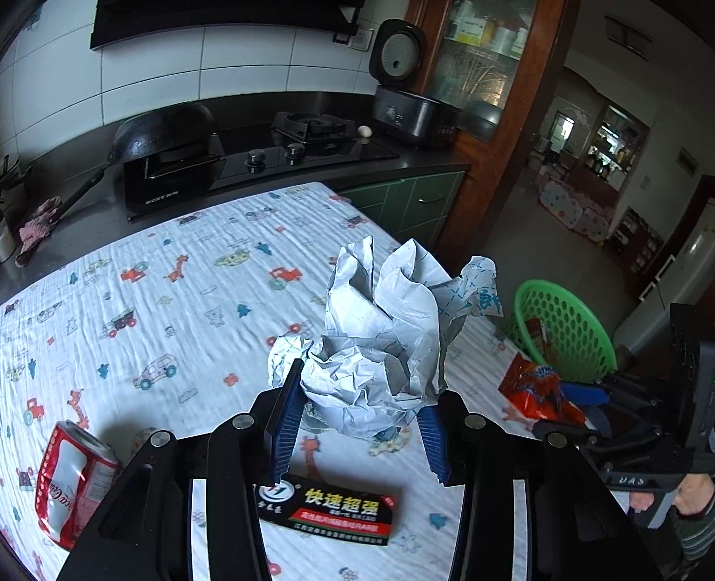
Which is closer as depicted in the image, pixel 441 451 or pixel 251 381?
pixel 441 451

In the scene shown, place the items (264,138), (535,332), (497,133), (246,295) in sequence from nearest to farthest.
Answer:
(246,295) < (535,332) < (264,138) < (497,133)

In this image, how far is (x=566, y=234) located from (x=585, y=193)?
4.477 ft

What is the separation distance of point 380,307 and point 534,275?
2362 mm

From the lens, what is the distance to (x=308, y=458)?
208 millimetres

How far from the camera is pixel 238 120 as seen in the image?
2.614 ft

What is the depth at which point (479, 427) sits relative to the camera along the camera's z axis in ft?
0.231

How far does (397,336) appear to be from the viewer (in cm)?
9.5

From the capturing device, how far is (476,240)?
1247mm

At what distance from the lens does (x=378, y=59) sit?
820 mm

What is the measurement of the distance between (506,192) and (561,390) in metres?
1.179

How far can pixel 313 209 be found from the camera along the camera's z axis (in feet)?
1.545

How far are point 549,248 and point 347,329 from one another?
3.062 meters

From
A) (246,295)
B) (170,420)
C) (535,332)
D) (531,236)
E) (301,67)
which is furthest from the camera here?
(531,236)

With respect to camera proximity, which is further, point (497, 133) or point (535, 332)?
point (497, 133)

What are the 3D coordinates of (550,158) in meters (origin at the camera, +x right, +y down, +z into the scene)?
(3.718, -2.568, 4.223)

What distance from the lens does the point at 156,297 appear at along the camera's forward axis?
285mm

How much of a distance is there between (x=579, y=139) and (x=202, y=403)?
5.725m

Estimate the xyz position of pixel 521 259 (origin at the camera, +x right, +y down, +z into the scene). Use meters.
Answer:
(1.371, -0.261, 2.122)

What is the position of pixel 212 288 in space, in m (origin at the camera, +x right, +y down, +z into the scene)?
(-0.173, -0.003, 0.313)

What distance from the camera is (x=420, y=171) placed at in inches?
32.38

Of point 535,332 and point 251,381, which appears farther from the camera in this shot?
point 535,332

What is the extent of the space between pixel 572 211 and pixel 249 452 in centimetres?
417.3
